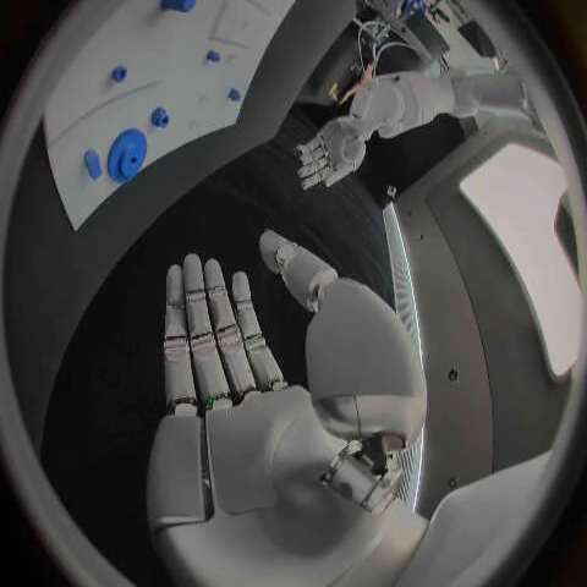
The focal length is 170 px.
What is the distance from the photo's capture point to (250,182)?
905 millimetres

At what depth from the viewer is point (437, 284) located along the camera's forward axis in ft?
4.41

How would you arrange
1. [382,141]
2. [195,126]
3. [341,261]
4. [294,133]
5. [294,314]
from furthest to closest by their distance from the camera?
[382,141]
[294,133]
[341,261]
[294,314]
[195,126]

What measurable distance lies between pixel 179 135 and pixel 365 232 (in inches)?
74.46

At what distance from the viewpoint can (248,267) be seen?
71.7cm

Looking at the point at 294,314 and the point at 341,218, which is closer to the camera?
the point at 294,314

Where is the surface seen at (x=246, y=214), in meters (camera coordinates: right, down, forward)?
(-0.222, -0.329, 0.808)

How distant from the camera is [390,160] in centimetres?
223.2

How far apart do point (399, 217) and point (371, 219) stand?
851 mm

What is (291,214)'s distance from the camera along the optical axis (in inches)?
40.52

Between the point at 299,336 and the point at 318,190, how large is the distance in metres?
1.15

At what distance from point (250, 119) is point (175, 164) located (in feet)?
0.89

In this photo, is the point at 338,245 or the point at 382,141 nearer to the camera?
the point at 338,245

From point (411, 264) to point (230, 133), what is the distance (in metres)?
2.27

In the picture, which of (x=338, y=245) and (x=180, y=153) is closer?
(x=180, y=153)

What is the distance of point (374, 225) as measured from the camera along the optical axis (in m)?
2.10

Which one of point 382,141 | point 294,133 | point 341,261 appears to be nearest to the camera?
point 341,261

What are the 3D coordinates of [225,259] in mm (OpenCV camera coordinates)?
(-267, -112, 661)

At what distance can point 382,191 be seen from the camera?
102.78 inches

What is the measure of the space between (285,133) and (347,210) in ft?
3.17

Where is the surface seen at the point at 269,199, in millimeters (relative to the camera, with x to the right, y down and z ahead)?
(-119, -461, 951)

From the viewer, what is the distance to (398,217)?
95.23 inches

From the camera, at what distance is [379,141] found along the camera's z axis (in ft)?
6.88
